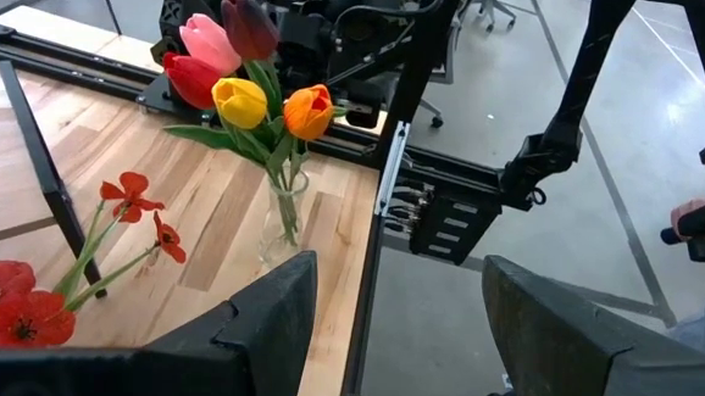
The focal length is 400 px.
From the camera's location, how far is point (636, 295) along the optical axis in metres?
1.85

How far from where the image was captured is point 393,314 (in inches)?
60.08

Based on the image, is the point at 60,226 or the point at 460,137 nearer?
the point at 60,226

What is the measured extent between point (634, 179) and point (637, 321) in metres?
1.23

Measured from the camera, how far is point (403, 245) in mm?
1771

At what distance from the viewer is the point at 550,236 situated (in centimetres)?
200.8

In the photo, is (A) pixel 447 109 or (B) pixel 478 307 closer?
(B) pixel 478 307

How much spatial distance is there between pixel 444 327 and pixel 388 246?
41.9 cm

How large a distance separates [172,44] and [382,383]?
1.20 m

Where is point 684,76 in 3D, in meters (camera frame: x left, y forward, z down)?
(-3.642, 4.146, -1.337)

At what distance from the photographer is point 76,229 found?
0.37 metres

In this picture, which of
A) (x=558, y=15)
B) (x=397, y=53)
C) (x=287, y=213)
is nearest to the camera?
(x=287, y=213)

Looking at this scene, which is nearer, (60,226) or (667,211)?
(60,226)

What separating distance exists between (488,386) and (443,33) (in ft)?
4.35

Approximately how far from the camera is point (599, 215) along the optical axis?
7.307 ft

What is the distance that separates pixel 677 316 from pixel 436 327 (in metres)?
1.28

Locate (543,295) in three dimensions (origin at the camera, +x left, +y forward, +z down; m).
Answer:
(-0.039, 0.078, 0.020)

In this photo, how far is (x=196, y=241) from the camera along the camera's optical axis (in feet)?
1.75

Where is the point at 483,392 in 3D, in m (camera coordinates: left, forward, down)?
(-0.473, 1.381, 0.704)

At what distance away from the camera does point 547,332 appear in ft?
0.24

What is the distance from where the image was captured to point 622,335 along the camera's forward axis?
62mm

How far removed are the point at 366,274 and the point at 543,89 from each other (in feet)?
10.48

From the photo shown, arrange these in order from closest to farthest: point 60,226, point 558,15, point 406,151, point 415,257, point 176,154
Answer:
1. point 60,226
2. point 176,154
3. point 406,151
4. point 415,257
5. point 558,15
